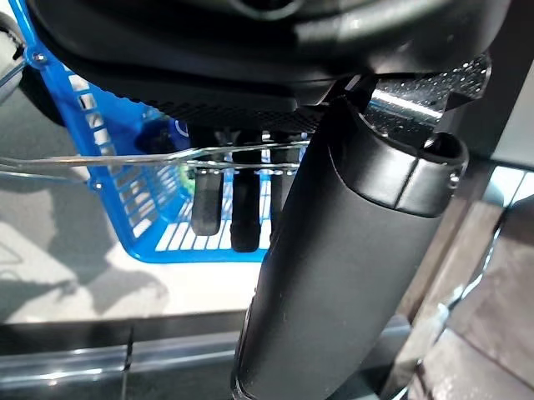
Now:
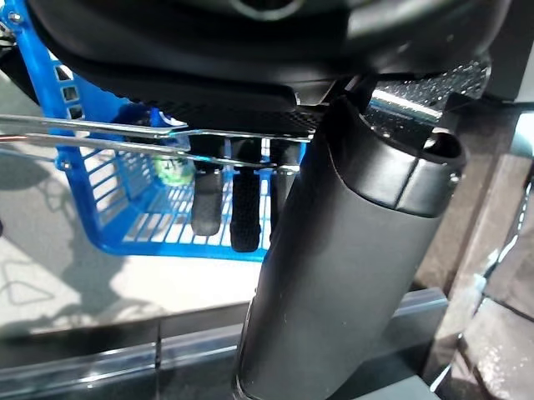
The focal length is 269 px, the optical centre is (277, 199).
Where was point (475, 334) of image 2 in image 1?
[433, 361]
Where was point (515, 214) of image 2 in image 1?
[481, 255]
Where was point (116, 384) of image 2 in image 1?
[85, 383]
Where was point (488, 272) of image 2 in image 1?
[451, 305]
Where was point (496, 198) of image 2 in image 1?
[466, 239]
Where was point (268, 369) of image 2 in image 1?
on the gripper
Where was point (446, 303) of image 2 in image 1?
[409, 331]
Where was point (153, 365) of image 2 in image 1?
[121, 367]
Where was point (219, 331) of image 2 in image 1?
[190, 339]
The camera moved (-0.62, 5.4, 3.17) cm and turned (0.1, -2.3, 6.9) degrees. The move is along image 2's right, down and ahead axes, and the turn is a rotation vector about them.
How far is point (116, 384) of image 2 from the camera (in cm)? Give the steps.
In image 1: (85, 383)
Lens distortion: small
With the camera's turn undone = (85, 383) rotated by (-0.1, 2.3, -6.9) degrees = (123, 400)
Shift in y = 400 - 384 = 16 px
Pixels from centre = 400 - 199 = 201 px
Depth = (focal length * move down - pixels from centre * move ahead) / shift = (269 * 5.4 - 201 * 3.17) / 16 = (1452.6 - 637.17) / 16 = 815.43 / 16 = 51.0 cm
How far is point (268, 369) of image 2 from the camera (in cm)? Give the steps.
In image 1: it moves with the camera, so can't triangulate
Estimated depth ~ 10.8 cm
